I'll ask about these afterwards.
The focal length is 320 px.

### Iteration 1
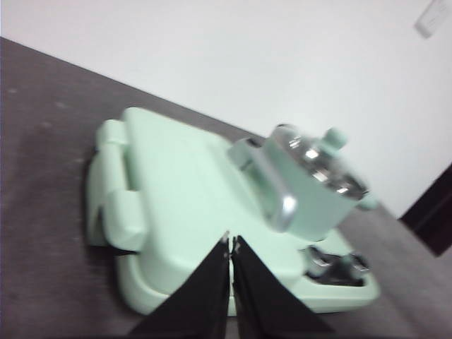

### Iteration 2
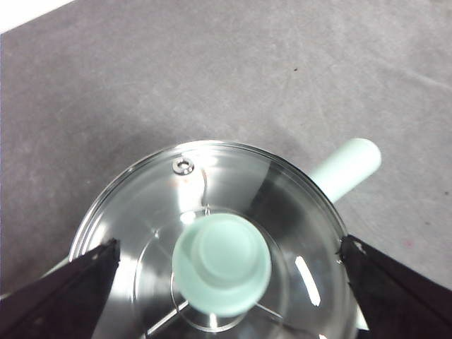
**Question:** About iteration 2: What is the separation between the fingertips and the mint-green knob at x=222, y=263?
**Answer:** The gap from the gripper tips to the mint-green knob at x=222, y=263 is around 0.02 meters.

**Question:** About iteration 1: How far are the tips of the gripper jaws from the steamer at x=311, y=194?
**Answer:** Distance from the claw tips to the steamer at x=311, y=194 is estimated at 0.29 meters.

